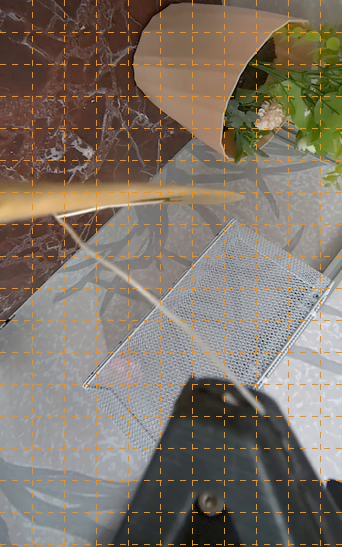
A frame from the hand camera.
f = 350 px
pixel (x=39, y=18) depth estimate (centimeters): 33.8
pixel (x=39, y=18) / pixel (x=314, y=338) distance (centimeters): 61.0
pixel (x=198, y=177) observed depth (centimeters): 76.2
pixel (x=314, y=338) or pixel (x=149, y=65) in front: pixel (x=149, y=65)
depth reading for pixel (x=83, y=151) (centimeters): 51.9
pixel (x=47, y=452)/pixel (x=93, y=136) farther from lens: pixel (x=47, y=452)
